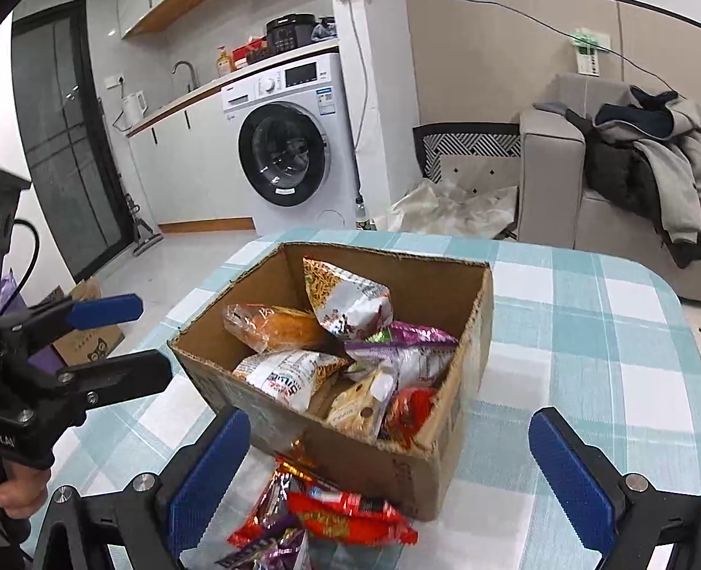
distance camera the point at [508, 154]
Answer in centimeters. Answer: 187 centimeters.
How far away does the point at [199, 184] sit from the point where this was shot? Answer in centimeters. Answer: 230 centimeters.
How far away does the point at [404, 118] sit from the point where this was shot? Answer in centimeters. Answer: 174 centimeters.
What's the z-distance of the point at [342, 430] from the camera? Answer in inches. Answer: 7 inches.
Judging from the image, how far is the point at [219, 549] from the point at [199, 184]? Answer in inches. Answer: 99 inches.
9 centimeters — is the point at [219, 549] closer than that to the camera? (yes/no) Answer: No.
